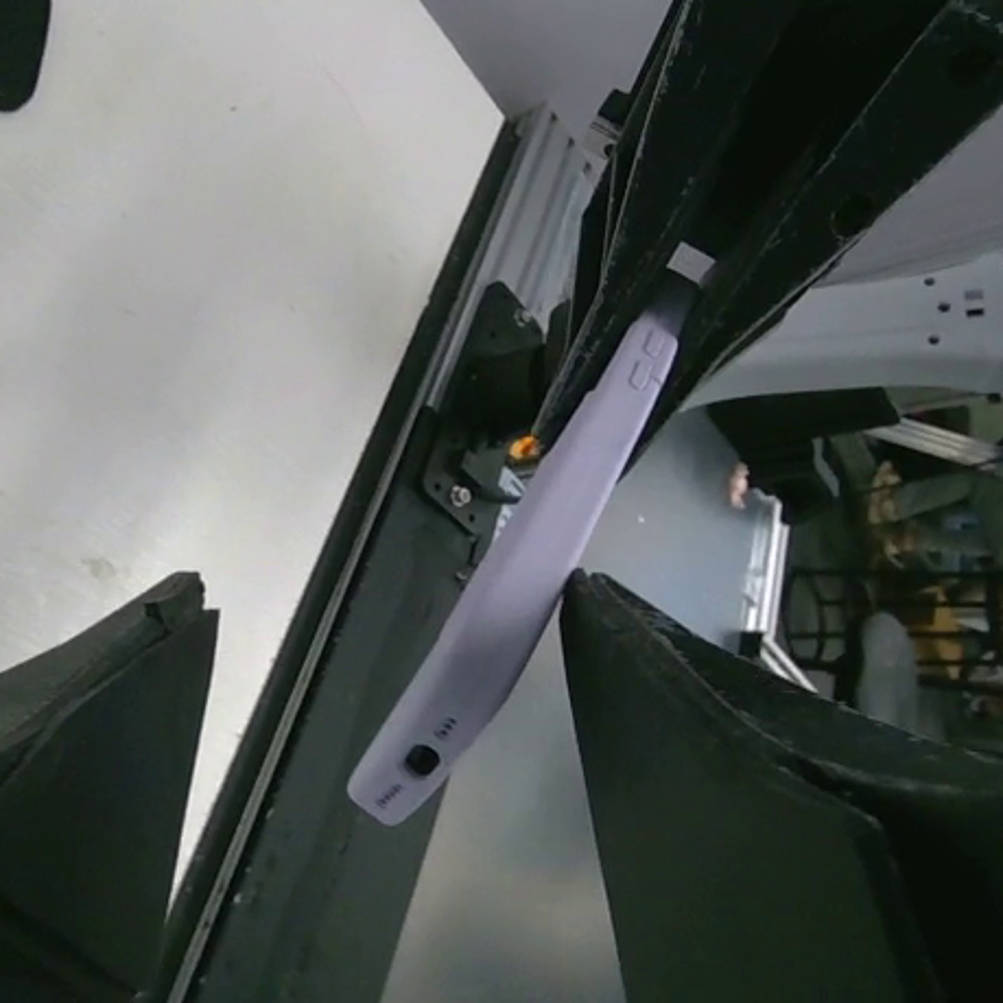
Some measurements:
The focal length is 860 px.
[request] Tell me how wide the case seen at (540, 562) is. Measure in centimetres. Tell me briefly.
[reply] 1.3 cm
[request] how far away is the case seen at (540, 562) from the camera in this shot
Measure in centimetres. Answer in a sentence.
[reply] That's 14.2 cm.
